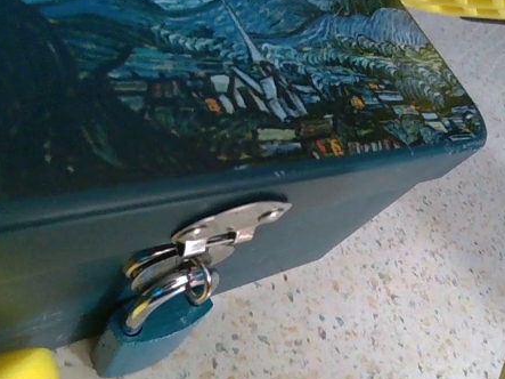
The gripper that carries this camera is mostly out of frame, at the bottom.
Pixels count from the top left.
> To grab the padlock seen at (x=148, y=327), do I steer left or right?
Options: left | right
left
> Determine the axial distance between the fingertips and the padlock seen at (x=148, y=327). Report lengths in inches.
0.2 inches
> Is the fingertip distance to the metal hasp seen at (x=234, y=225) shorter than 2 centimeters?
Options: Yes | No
No
